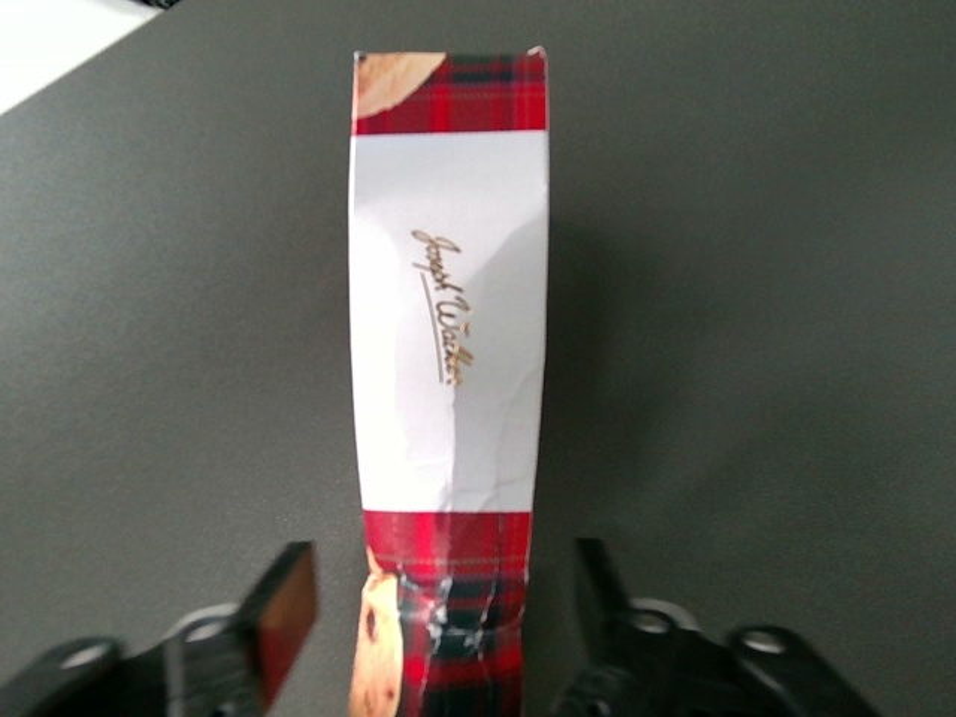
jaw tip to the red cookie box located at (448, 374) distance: 3.1in
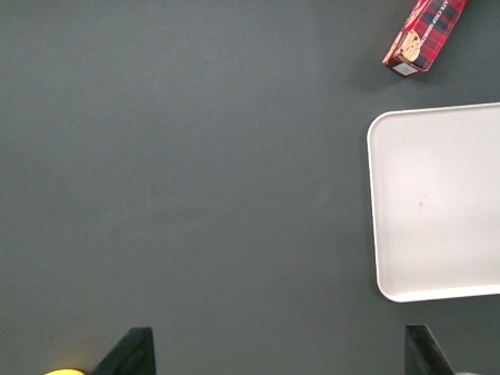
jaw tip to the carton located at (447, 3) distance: 17.0in
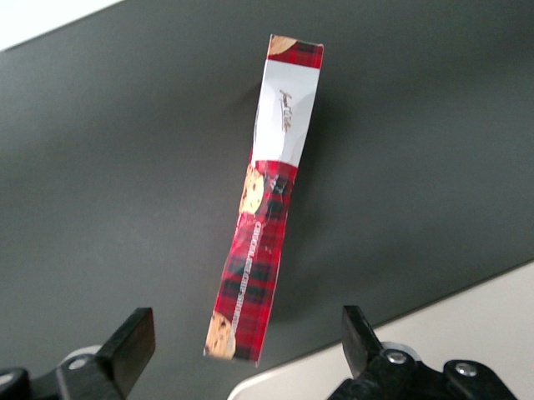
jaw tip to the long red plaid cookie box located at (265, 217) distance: 2.9in
